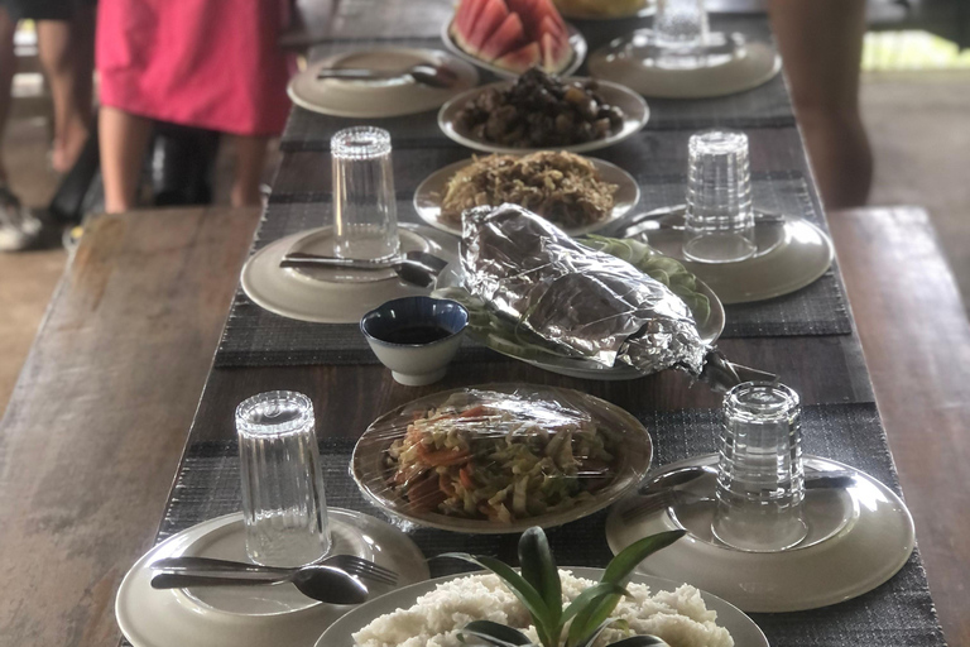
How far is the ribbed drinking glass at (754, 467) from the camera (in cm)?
86.2
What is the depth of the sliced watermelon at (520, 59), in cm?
186.4
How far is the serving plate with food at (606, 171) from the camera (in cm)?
140.0
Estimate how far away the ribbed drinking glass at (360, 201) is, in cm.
133.7
